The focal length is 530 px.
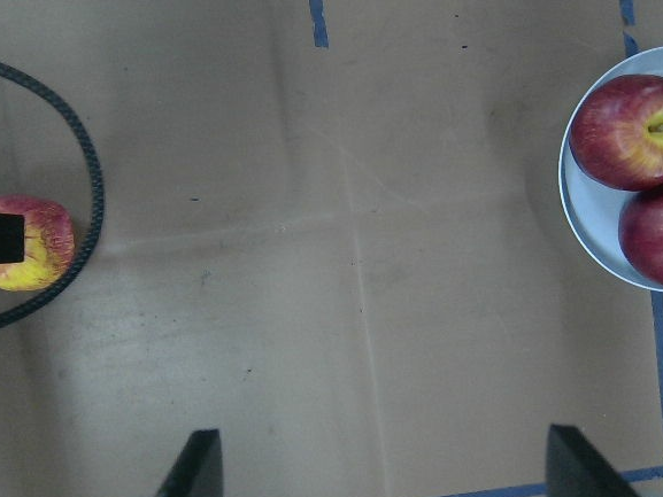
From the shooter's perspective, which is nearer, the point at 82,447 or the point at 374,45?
the point at 374,45

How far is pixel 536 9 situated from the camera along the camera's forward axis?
0.402 metres

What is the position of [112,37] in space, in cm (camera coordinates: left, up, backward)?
(16.7, 16.1, -40.9)

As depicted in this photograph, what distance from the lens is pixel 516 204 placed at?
413 millimetres

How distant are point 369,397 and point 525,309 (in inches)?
5.62

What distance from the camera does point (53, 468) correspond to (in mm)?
433

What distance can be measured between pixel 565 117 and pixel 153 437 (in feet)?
1.352

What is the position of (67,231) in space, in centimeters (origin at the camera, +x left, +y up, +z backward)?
(19.3, 1.3, -39.2)

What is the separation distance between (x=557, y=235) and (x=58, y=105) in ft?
1.314

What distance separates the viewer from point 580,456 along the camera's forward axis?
12.5 centimetres

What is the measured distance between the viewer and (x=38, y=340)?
1.400 feet

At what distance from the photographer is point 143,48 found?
40.9cm

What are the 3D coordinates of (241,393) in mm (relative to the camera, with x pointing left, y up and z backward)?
(72, -116, -428)

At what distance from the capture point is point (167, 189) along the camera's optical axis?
0.417 metres

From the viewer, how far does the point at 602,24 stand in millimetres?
402

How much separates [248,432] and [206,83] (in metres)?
0.277

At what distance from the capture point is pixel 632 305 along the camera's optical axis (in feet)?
1.372

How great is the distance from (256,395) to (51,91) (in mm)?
286

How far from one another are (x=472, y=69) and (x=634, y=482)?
14.10 inches
